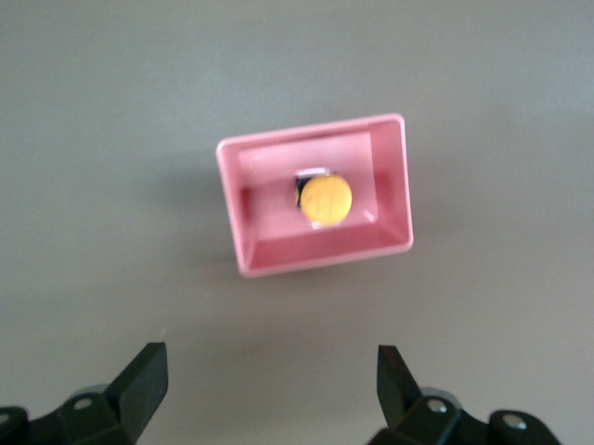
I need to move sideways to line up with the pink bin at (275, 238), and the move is 1.1 cm left.
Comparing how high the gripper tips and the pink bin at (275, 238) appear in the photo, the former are lower.
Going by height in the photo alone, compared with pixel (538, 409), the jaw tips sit higher.
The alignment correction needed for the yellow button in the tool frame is 3.3 cm right and 6.7 cm up.
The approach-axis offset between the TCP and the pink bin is 19.6 cm.
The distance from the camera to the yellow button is 27.0 cm.
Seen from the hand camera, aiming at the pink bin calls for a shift up.
